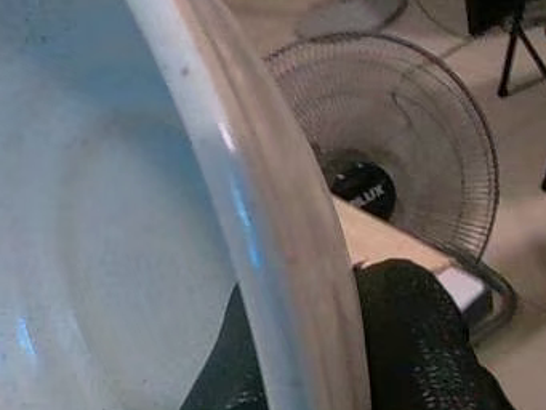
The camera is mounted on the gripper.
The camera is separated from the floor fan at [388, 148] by 849 millimetres.
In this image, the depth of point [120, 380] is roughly 141 millimetres.
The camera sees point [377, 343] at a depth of 70 millimetres.
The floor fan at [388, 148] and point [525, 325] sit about 376 millimetres from each other.
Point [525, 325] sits 983 millimetres from the camera.
